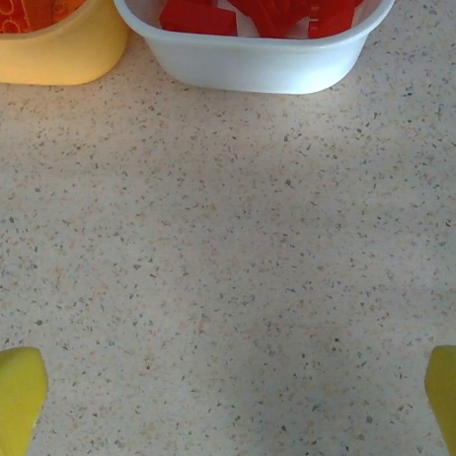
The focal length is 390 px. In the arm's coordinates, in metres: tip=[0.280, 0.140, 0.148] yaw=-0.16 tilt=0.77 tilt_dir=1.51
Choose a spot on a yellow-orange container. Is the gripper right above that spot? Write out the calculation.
Yellow-orange container: at (72, 51)
Spot straight below the gripper: (257, 353)
Offset right in the image ~ -0.108 m
Offset up in the image ~ 0.182 m
Image right, in the arm's axes = (cos(yaw), sin(yaw)) = (cos(-0.16), sin(-0.16)) = (0.987, -0.159)
Image up, in the arm's axes = (-sin(yaw), cos(yaw)) = (0.159, 0.987)
Move = offset right * image right + offset up * image up = -0.108 * (0.987, -0.159) + 0.182 * (0.159, 0.987) = (-0.078, 0.197) m
Goal = tip + move = (0.280, 0.140) + (-0.078, 0.197) = (0.202, 0.337) m
Distance to move = sqrt((-0.078)**2 + 0.197**2) = 0.212 m
Lined up (within 0.02 m)? 0.212 >= 0.02, so no
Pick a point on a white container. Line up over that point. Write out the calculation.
White container: at (234, 63)
Spot straight below the gripper: (257, 353)
Offset right in the image ~ -0.006 m
Offset up in the image ~ 0.162 m
Image right, in the arm's axes = (cos(yaw), sin(yaw)) = (cos(-0.16), sin(-0.16)) = (0.987, -0.159)
Image up, in the arm's axes = (-sin(yaw), cos(yaw)) = (0.159, 0.987)
Move = offset right * image right + offset up * image up = -0.006 * (0.987, -0.159) + 0.162 * (0.159, 0.987) = (0.020, 0.161) m
Goal = tip + move = (0.280, 0.140) + (0.020, 0.161) = (0.300, 0.301) m
Distance to move = sqrt(0.020**2 + 0.161**2) = 0.162 m
Lined up before the move (within 0.02 m)? 0.162 >= 0.02, so no
